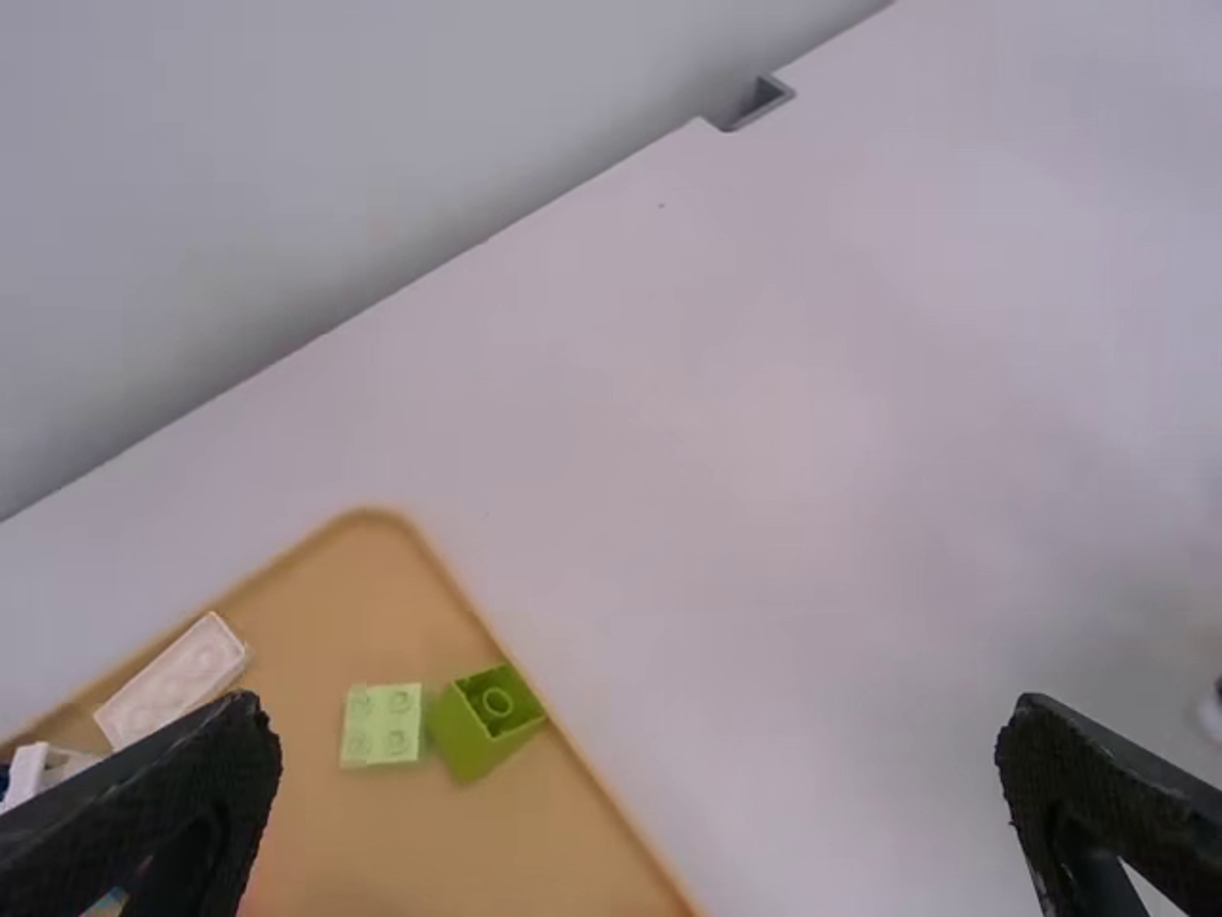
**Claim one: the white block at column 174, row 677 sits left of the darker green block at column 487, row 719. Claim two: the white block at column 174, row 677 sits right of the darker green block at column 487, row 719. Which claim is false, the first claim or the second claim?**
the second claim

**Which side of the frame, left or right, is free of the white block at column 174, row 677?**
right

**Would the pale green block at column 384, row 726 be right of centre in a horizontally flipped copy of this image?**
yes

